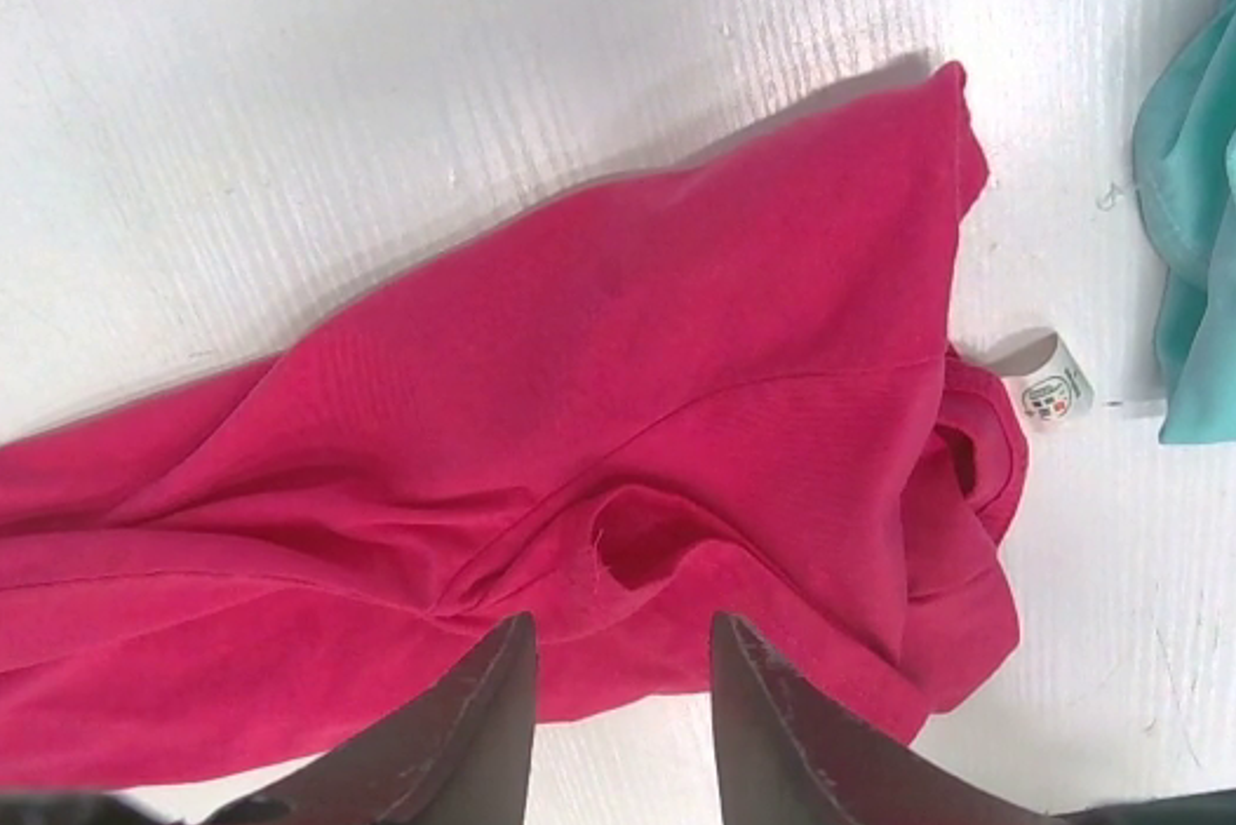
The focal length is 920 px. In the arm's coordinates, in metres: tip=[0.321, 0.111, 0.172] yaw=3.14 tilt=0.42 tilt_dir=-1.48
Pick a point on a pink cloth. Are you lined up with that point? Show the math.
Pink cloth: pixel (675, 400)
Spot straight below the gripper: (642, 387)
Offset right in the image ≈ 0.010 m
Offset up in the image ≈ -0.006 m
Image right, in the arm's axes = (cos(yaw), sin(yaw)) = (cos(3.14), sin(3.14)) = (-1.000, 0.002)
Image up, in the arm's axes = (-sin(yaw), cos(yaw)) = (-0.002, -1.000)
Move = offset right * image right + offset up * image up = 0.010 * (-1.000, 0.002) + (-0.006) * (-0.002, -1.000) = (-0.010, 0.006) m
Target = tip + move = (0.321, 0.111) + (-0.010, 0.006) = (0.311, 0.117) m
Distance to move = sqrt((-0.010)^2 + 0.006^2) = 0.012 m
Lined up (within 0.02 m)? 0.012 < 0.02, so yes
